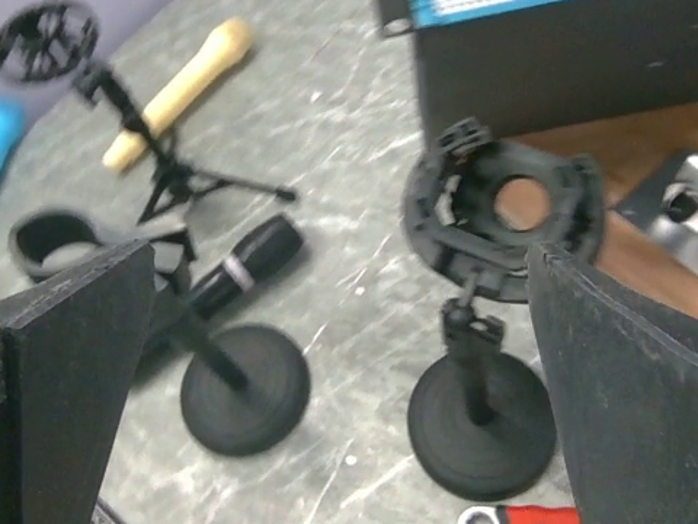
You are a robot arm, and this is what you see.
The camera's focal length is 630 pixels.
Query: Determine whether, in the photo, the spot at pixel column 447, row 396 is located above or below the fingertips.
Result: Below.
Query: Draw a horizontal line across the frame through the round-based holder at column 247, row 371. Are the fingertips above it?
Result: Yes.
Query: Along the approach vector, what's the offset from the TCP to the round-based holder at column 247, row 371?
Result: 5.2 inches.
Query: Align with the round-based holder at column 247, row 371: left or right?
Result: Left.
